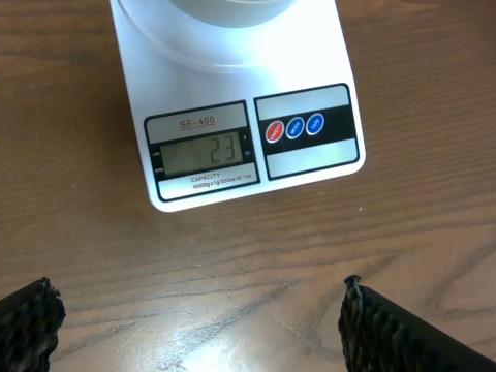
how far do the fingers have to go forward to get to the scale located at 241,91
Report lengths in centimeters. 15.4 cm
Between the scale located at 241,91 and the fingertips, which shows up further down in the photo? The fingertips
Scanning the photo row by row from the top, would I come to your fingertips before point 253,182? No
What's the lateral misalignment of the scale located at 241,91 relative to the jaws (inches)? Right by 1.0 in
